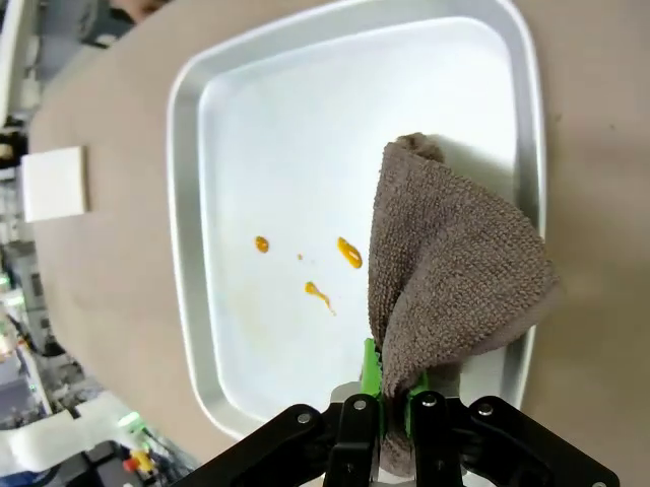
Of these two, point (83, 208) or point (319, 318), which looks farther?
point (83, 208)

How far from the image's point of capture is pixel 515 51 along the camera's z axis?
164 millimetres

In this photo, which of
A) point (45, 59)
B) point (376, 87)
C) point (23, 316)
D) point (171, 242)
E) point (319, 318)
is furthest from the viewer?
point (45, 59)

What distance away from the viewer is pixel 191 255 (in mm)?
330

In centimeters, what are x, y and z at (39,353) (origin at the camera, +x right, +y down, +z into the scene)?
(-171.4, 60.5, 175.3)

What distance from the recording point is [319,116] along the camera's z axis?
24.4 cm

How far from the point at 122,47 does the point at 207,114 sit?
0.748ft

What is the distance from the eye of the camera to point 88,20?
4.462 ft

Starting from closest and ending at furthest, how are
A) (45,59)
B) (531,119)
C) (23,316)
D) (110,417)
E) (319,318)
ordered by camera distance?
(531,119)
(319,318)
(110,417)
(23,316)
(45,59)

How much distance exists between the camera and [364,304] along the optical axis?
25.1cm

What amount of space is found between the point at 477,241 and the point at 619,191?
0.378 ft

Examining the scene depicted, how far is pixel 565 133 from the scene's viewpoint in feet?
0.524

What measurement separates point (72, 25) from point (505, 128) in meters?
3.284

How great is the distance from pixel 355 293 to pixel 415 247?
0.413 ft

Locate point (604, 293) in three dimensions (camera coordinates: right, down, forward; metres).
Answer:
(0.156, 0.021, 0.160)

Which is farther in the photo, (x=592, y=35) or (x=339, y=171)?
(x=339, y=171)

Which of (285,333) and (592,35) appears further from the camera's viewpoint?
(285,333)

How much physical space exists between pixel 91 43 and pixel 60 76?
3.978 ft

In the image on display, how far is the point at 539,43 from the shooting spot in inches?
6.11

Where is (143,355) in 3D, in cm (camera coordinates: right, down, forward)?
(-24.3, 13.9, 46.1)

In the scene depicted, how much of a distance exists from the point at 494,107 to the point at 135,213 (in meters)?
0.391

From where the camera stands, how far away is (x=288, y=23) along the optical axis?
224mm

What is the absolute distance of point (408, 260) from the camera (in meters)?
0.132
